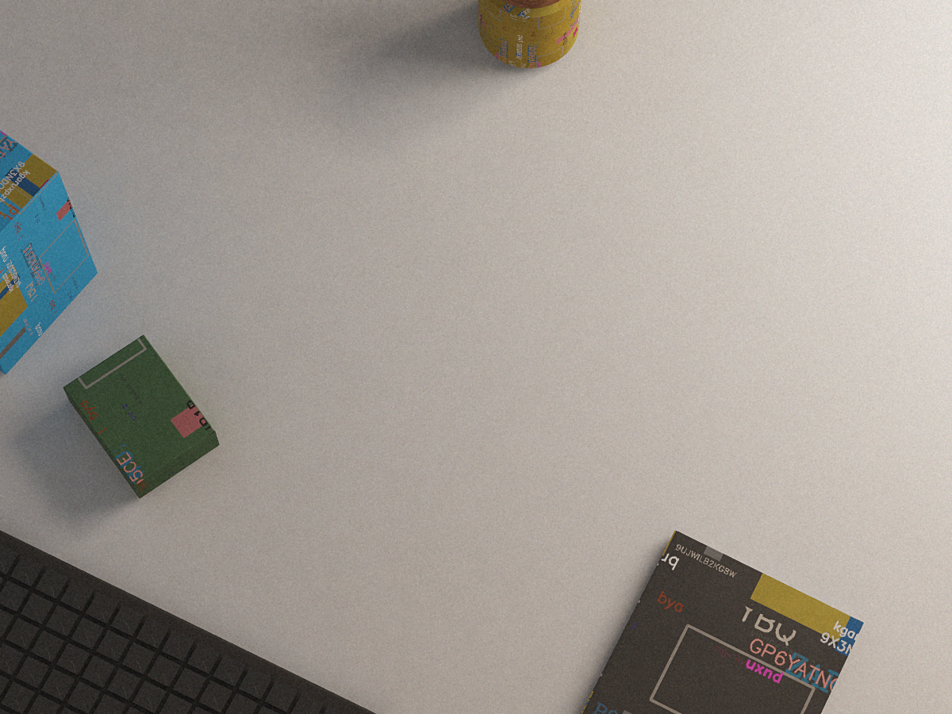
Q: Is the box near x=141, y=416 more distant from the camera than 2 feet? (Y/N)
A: Y
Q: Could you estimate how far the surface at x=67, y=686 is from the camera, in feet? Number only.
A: 4.7
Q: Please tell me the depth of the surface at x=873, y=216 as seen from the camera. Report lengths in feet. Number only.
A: 5.2
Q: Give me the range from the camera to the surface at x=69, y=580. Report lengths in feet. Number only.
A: 4.8
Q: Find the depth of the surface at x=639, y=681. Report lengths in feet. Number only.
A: 4.8
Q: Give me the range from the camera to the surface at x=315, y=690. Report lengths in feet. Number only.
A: 4.7
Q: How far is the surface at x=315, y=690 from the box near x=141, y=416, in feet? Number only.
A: 0.7
